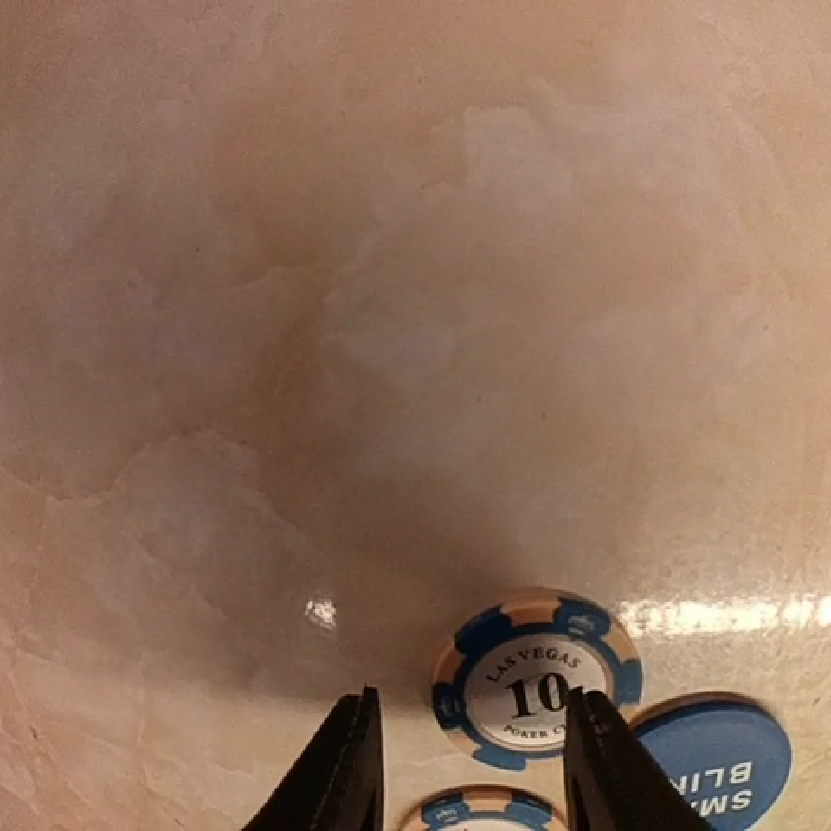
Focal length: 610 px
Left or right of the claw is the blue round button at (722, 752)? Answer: right
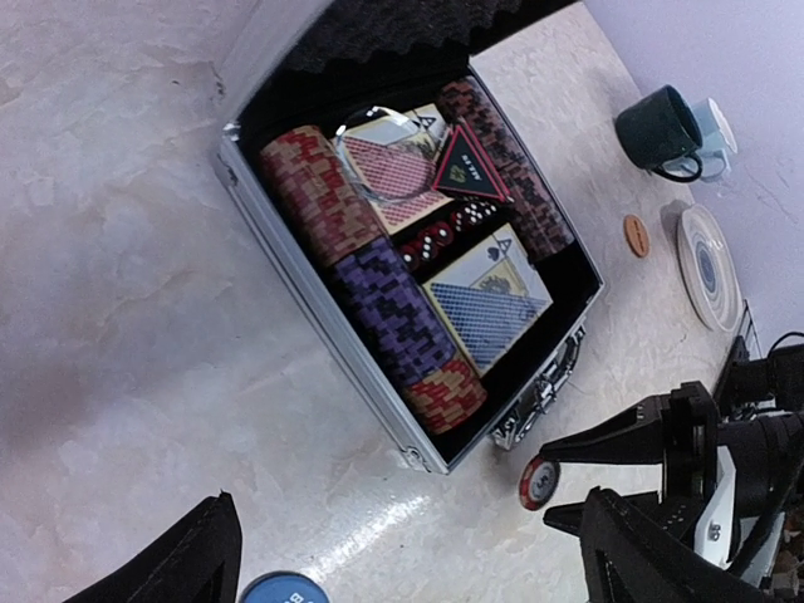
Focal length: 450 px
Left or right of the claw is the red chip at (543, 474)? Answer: right
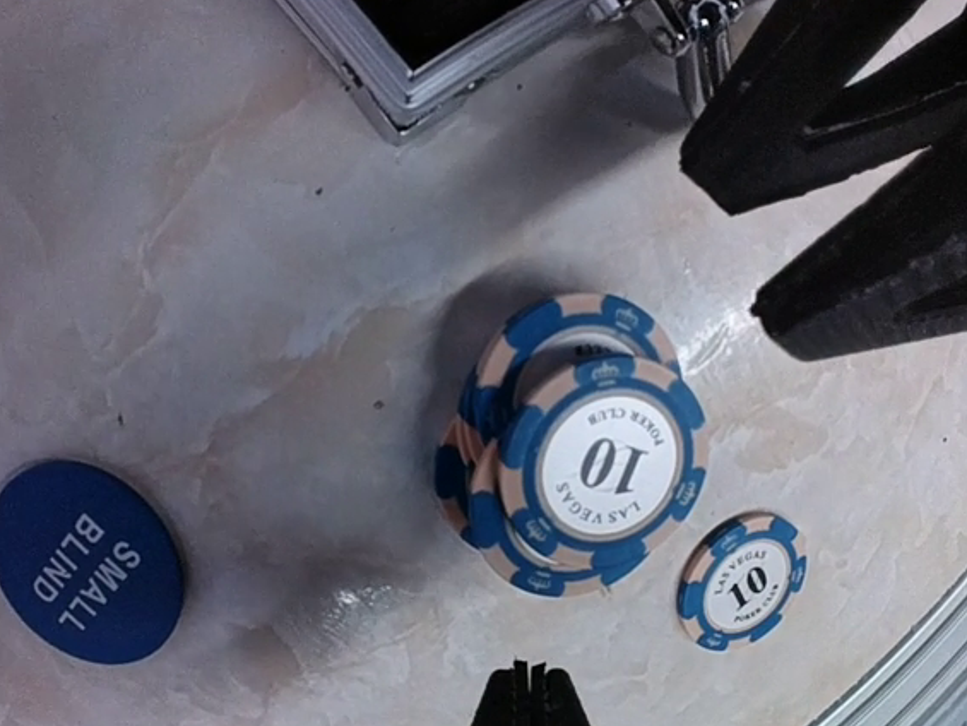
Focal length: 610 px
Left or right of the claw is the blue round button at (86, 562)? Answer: left
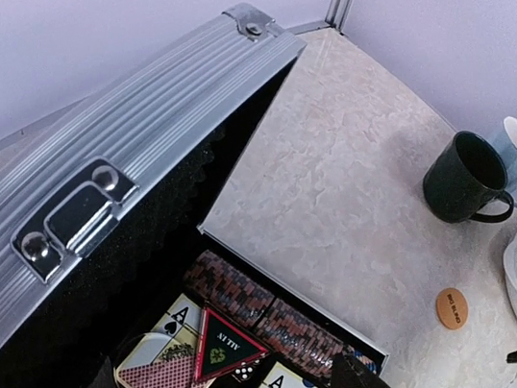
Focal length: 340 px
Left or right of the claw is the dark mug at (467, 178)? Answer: right
